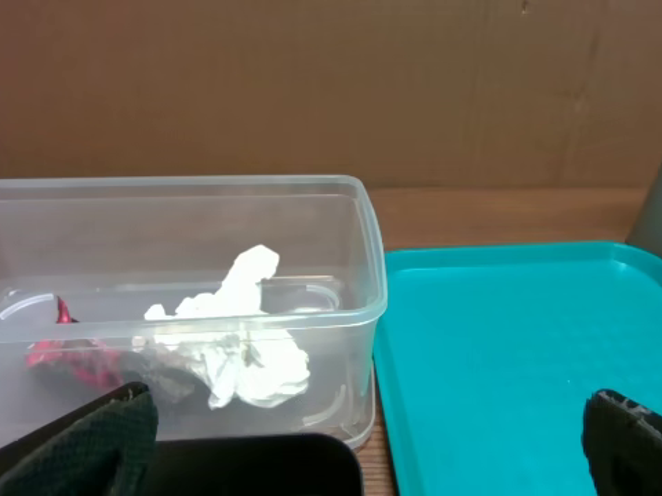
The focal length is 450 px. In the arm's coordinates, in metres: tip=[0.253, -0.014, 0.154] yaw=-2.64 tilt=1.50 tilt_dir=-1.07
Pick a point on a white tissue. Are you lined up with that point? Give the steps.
White tissue: pixel (253, 369)
Spot straight below the gripper: below the picture
Gap right in the picture ≈ -0.062 m
Gap up in the picture ≈ 0.117 m
Picture right, in the arm's axes = (cos(yaw), sin(yaw)) = (cos(-2.64), sin(-2.64)) = (-0.877, -0.481)
Picture up, in the arm's axes = (-sin(yaw), cos(yaw)) = (0.481, -0.877)
Move = gap right × picture right + gap up × picture up = -0.062 × (-0.877, -0.481) + 0.117 × (0.481, -0.877) = (0.111, -0.073) m
New position = tip + move = (0.253, -0.014) + (0.111, -0.073) = (0.364, -0.087) m
Length of the move = √(0.111² + (-0.073)²) = 0.133 m
Lined up (within 0.02 m)? 0.133 ≥ 0.02, so no
